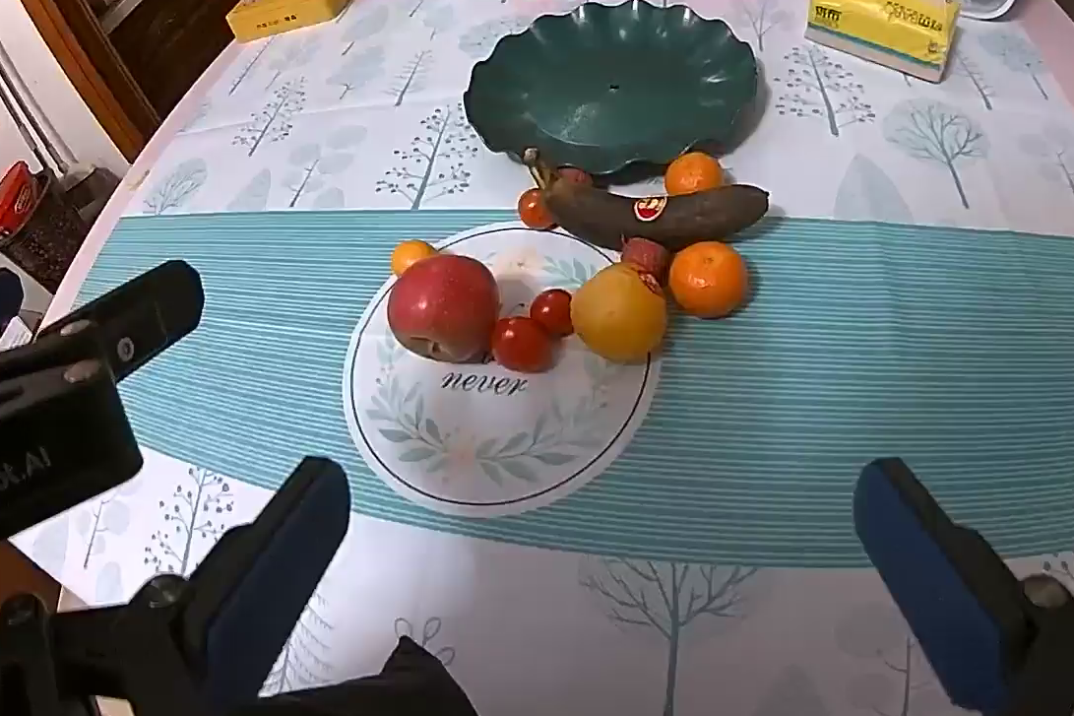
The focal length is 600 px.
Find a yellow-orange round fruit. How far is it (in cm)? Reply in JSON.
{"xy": [706, 272], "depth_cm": 33.7}
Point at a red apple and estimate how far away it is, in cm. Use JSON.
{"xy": [443, 303], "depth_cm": 31.9}
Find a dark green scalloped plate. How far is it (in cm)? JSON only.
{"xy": [601, 86], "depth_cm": 49.0}
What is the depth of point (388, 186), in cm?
46.1
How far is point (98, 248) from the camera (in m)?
0.489
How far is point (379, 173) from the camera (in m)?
0.473
